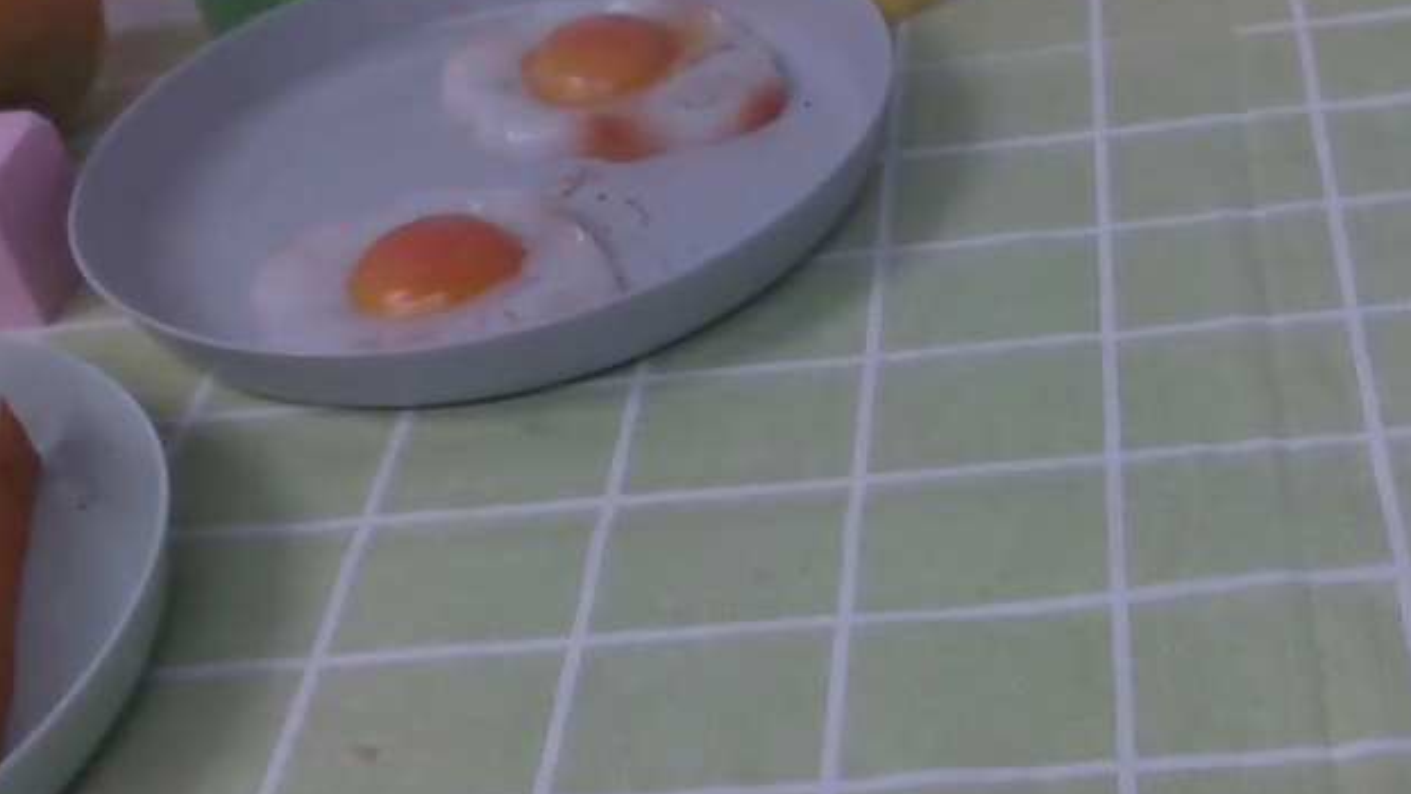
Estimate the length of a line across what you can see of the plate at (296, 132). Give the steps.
Real span ≈ 18.2 cm
Edge pixels: (79, 264), (891, 80)
Span in pixels = √((891 - 79)² + (264 - 80)²) = 833 px
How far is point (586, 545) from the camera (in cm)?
38.1
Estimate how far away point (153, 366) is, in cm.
44.8
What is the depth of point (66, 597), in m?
0.38
